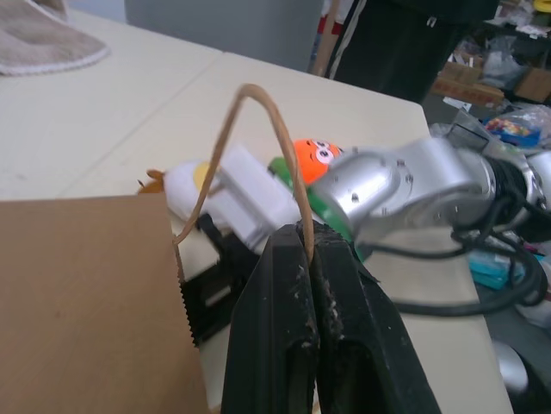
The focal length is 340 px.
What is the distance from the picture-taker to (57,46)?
48.1 centimetres

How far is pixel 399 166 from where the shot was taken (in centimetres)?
22.7

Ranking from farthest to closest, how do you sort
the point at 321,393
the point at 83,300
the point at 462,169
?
the point at 462,169 > the point at 83,300 > the point at 321,393

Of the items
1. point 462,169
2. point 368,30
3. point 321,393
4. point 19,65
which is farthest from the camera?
point 368,30

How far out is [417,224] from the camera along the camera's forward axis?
0.24 meters

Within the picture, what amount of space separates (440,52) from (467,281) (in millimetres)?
792

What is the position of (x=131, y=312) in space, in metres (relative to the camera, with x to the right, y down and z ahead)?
(-0.049, 0.036, 0.117)

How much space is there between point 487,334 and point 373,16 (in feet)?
2.75

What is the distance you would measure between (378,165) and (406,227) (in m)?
0.05

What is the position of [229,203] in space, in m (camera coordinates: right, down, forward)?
(-0.019, -0.002, 0.141)

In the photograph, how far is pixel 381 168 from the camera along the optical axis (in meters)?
0.22

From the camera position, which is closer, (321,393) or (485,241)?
(321,393)

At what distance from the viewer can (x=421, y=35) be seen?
33.76 inches

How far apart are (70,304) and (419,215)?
20.3 cm

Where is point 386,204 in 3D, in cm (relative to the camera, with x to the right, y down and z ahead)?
(7.0, -0.3, 21.4)

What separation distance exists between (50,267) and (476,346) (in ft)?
0.95

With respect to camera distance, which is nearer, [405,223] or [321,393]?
[321,393]

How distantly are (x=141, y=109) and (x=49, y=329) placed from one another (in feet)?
1.21

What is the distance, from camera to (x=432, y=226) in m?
0.24

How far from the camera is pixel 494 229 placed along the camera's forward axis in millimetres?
261

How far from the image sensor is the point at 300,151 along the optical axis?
0.35m

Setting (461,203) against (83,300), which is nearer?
(83,300)

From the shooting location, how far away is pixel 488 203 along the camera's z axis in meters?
0.24
